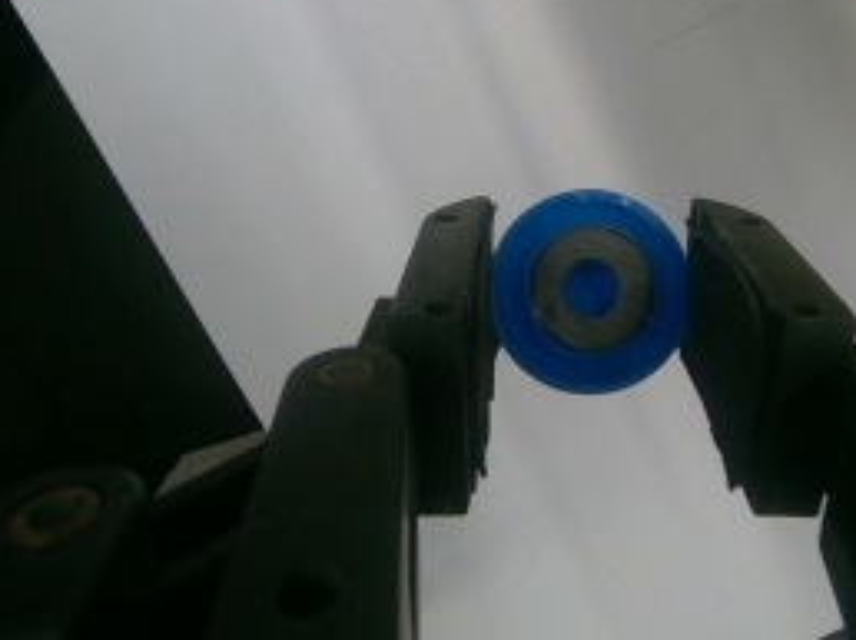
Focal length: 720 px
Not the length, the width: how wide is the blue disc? 2.4cm
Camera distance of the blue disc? 9.0cm
